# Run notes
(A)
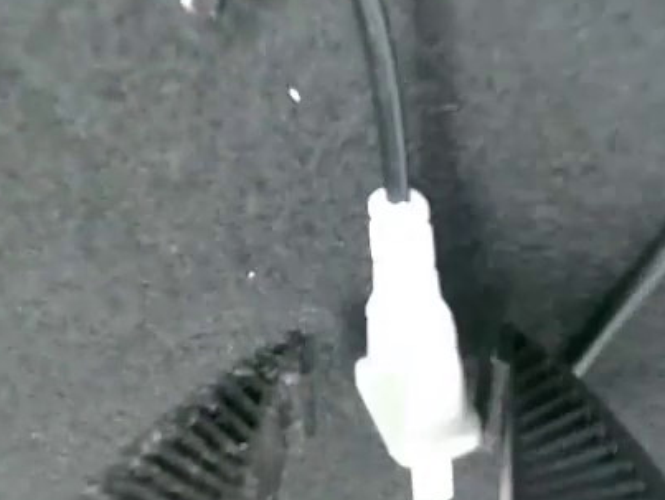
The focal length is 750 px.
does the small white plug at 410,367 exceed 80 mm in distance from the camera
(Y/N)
Y
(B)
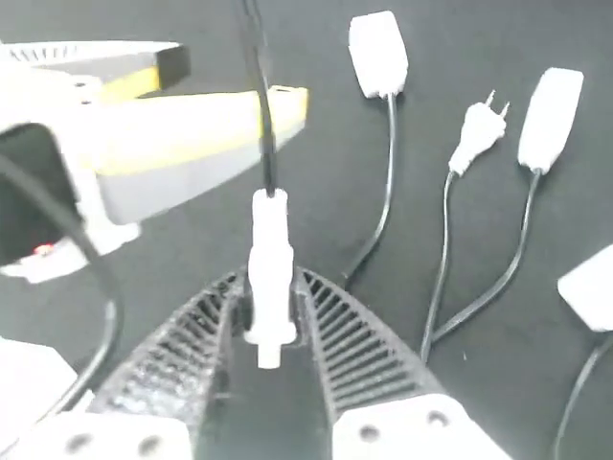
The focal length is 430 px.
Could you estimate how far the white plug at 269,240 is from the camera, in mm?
128 mm
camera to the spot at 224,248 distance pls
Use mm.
272 mm
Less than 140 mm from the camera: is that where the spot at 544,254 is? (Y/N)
N
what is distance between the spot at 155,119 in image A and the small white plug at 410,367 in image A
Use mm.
52 mm
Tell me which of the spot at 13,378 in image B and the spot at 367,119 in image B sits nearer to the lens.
the spot at 13,378 in image B
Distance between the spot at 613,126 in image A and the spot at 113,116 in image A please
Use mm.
72 mm
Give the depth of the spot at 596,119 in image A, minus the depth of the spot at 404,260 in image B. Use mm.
-155 mm
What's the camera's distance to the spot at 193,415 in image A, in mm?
109 mm
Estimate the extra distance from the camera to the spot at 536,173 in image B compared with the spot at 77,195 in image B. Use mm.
138 mm
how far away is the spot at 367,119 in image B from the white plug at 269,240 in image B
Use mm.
195 mm
